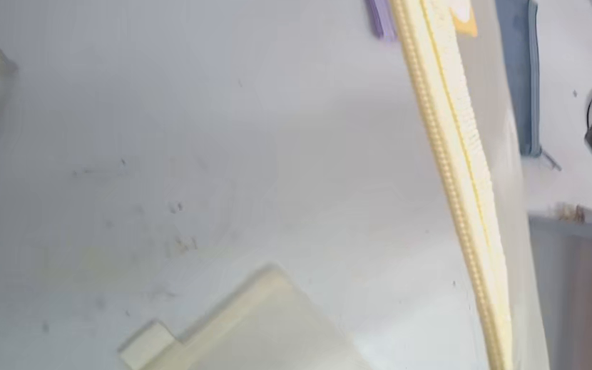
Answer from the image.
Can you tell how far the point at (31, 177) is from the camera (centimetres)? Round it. It's roughly 34 cm from the lens.
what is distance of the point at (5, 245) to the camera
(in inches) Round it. That's 13 in.
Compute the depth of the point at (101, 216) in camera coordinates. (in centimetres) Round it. 34 cm or so.
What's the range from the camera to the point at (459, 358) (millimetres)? Approximately 363 mm.
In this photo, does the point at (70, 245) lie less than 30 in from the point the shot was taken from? yes
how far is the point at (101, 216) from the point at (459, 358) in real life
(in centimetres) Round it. 26 cm
